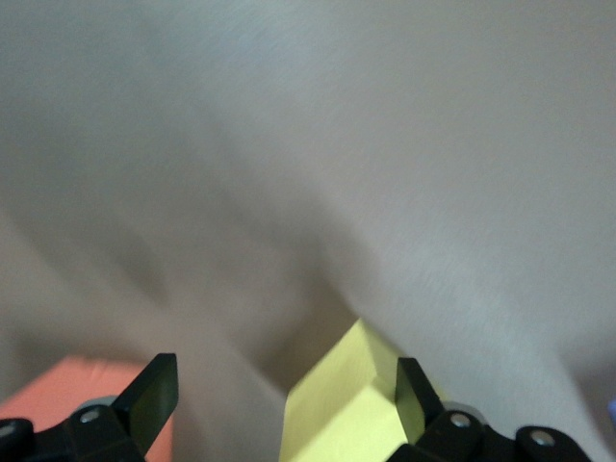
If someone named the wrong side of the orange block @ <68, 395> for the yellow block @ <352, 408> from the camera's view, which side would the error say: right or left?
Left.

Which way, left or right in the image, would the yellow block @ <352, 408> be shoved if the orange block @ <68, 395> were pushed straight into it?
Right.

